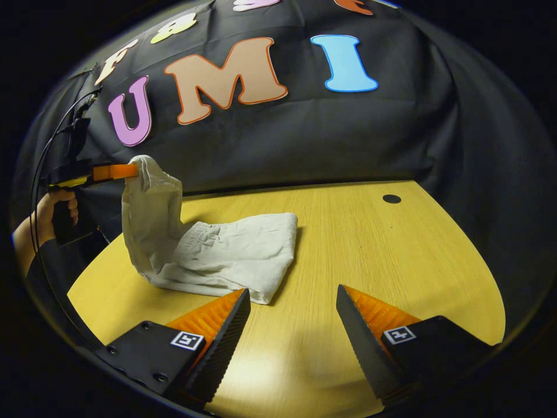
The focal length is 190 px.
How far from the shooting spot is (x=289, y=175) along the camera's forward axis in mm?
611

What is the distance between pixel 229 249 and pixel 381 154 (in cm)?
53.4

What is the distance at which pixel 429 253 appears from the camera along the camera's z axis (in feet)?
0.833

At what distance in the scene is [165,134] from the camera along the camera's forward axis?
573mm

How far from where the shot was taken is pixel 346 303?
0.116m

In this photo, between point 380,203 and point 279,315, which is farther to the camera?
point 380,203

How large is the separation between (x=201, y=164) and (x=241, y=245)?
17.12 inches

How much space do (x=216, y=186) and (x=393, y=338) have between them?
71.9 centimetres

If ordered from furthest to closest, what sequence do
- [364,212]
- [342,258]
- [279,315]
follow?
1. [364,212]
2. [342,258]
3. [279,315]

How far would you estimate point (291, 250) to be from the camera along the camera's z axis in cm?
34.0

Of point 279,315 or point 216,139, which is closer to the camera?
point 279,315

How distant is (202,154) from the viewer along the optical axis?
0.612 meters

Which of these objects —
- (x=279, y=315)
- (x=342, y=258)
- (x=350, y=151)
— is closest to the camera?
(x=279, y=315)

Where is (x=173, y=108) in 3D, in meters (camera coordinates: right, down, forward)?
(-0.383, -0.408, 0.499)

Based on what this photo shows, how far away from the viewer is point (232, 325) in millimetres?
96

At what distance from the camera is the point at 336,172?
1.880 ft

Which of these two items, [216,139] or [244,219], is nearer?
[244,219]

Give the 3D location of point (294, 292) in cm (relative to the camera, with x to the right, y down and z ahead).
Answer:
(2.4, 15.3, 27.2)

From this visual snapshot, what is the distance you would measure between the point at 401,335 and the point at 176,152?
0.790 m

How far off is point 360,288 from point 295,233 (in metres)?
0.181

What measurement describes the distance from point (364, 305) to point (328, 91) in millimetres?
588

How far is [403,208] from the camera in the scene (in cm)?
40.1

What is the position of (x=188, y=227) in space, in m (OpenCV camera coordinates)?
(-0.262, 0.058, 0.497)
